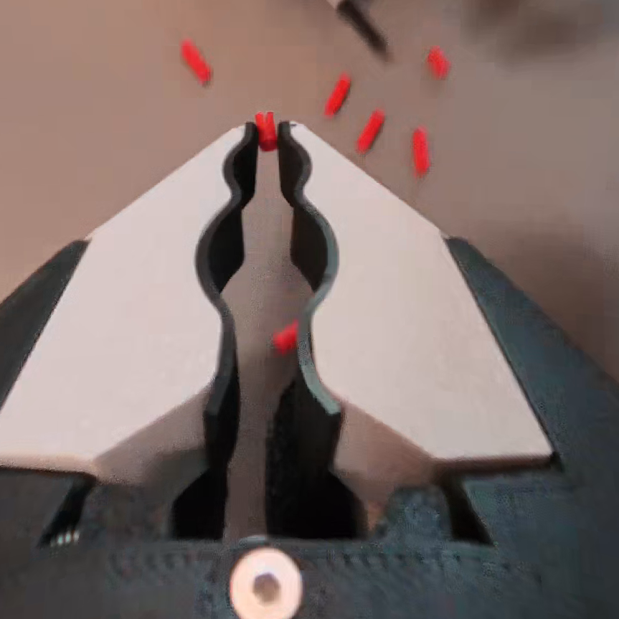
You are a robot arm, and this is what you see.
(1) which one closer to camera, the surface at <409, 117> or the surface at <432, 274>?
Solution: The surface at <432, 274>.
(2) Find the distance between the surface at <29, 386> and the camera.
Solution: Approximately 7.2 cm.
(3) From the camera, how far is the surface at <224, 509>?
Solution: Approximately 17.7 cm.
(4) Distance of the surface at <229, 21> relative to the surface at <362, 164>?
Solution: Approximately 7.4 cm.
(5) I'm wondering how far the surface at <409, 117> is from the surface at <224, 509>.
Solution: Approximately 14.2 cm.
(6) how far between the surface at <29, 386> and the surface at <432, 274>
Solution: Approximately 5.8 cm.
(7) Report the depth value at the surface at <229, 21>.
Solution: Approximately 19.7 cm.
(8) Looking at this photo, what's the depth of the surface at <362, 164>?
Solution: Approximately 19.9 cm.
